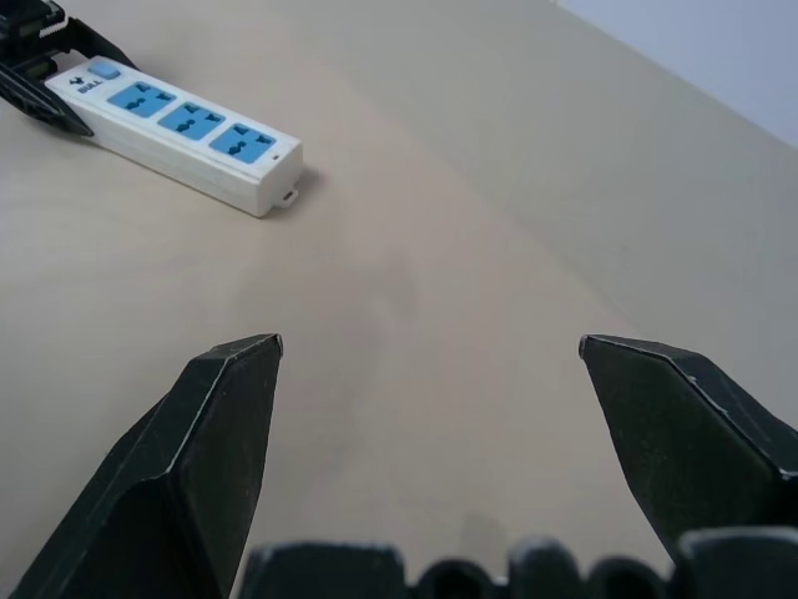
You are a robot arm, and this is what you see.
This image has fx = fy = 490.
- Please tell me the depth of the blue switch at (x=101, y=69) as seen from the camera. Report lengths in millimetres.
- Approx. 347 mm.
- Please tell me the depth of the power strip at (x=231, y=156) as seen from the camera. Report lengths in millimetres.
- Approx. 324 mm.
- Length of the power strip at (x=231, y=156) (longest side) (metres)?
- Approx. 0.179 m.
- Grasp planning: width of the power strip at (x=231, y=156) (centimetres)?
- Approx. 6.2 cm.
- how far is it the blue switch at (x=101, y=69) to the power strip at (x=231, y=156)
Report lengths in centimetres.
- Approx. 12.5 cm.
